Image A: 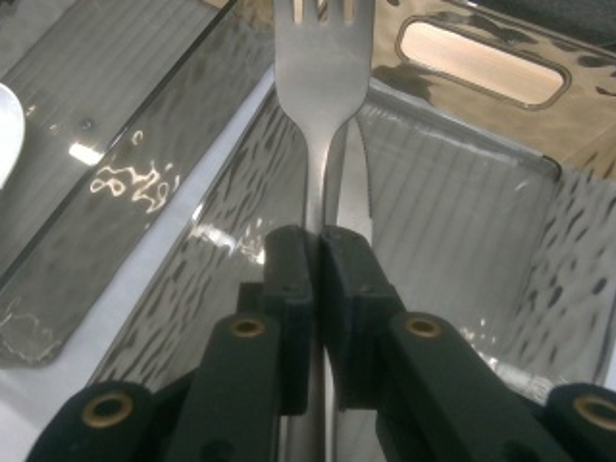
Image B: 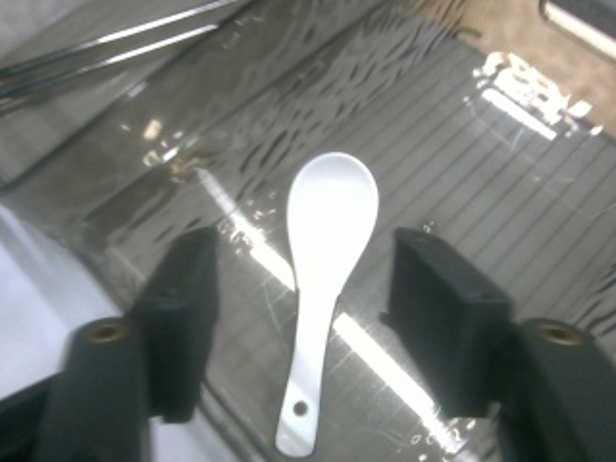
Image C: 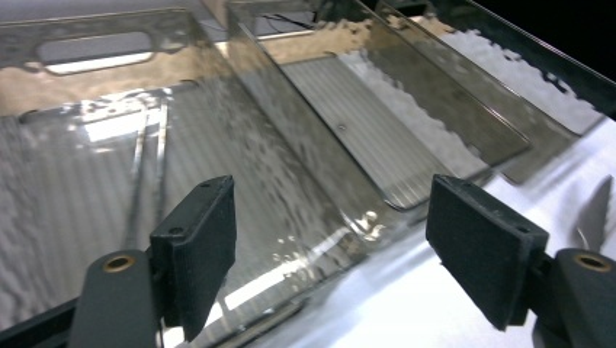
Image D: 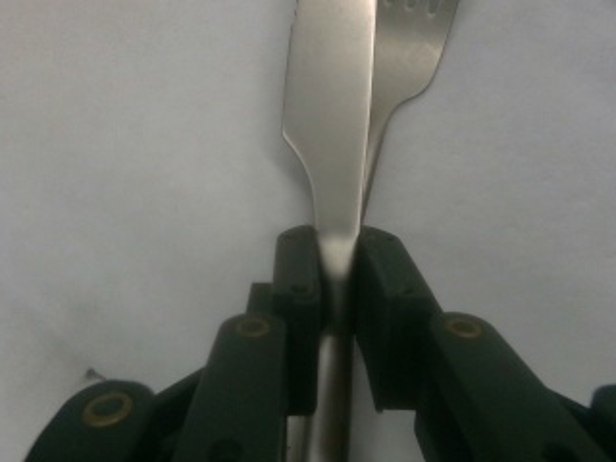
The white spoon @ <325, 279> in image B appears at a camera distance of 7.6 inches.
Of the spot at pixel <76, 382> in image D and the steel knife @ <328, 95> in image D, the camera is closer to the steel knife @ <328, 95> in image D.
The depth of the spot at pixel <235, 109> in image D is 4.6 inches.
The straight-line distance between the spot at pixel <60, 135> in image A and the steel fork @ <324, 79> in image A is 9.0 inches.
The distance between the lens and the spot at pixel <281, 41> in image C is 14.6 inches.
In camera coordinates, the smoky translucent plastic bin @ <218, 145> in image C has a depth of 11.1 inches.
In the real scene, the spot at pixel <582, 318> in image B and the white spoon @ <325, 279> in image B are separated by 4.5 inches, point to point.
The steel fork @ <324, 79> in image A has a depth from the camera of 3.4 inches.
